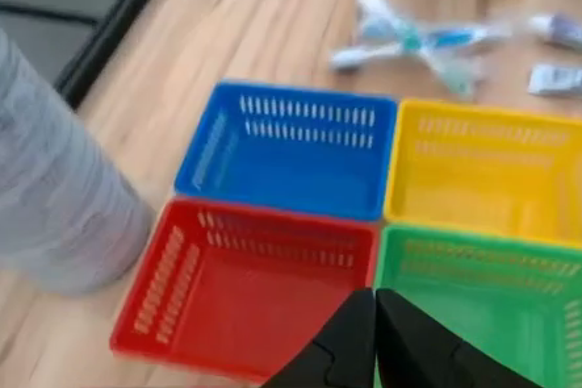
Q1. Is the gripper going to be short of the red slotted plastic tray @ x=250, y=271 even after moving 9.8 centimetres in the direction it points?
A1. yes

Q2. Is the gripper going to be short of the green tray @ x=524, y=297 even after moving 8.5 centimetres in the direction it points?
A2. yes

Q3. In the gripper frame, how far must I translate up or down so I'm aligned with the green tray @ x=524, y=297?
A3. 9.3 centimetres down

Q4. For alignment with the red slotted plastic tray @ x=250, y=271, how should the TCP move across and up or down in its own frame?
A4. 7.8 centimetres left / 8.2 centimetres down

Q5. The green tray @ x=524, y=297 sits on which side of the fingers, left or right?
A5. right

